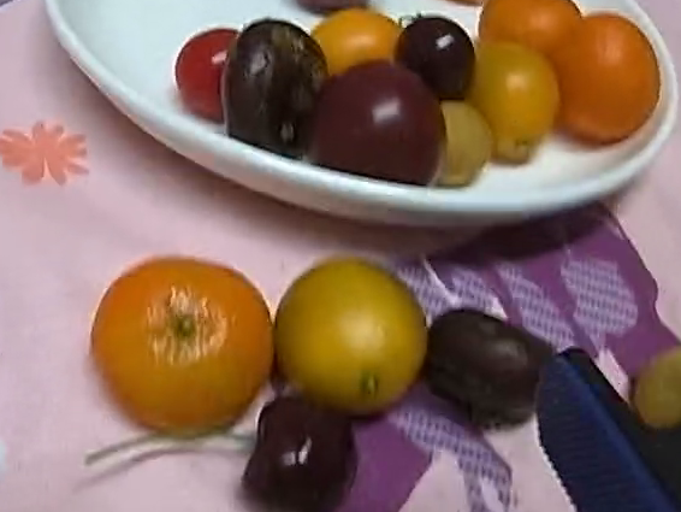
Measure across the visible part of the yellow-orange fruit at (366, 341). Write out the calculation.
Actual span ≈ 3.7 cm
Edges: (277, 311), (425, 361)
Apparent span = √((425 − 277)² + (361 − 311)²) = 156 px
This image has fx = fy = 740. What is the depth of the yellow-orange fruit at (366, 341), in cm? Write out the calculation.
Distance from the camera = focal length × actual span ÷ apparent span = 740 × 3.7 ÷ 156 = 17.6 cm
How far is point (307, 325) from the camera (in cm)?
16.6
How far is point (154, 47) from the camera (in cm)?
27.9
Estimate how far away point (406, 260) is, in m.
0.216
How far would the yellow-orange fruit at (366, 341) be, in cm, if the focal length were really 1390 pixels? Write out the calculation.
Distance from the camera = focal length × actual span ÷ apparent span = 1390 × 3.7 ÷ 156 = 33.0 cm
